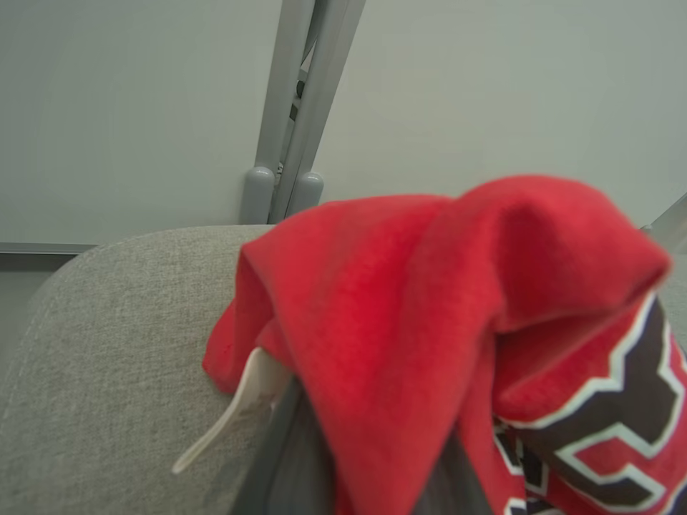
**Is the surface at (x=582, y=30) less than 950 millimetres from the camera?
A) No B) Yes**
B

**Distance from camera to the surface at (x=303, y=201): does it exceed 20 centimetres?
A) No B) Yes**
B

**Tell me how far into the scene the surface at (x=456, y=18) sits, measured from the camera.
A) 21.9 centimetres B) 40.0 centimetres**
B

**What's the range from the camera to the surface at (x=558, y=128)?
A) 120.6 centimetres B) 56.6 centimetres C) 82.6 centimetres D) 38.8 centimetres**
B

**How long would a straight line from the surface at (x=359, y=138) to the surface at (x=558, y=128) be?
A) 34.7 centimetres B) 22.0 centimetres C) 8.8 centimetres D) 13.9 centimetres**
A

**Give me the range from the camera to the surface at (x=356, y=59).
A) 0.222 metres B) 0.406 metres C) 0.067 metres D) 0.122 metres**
B

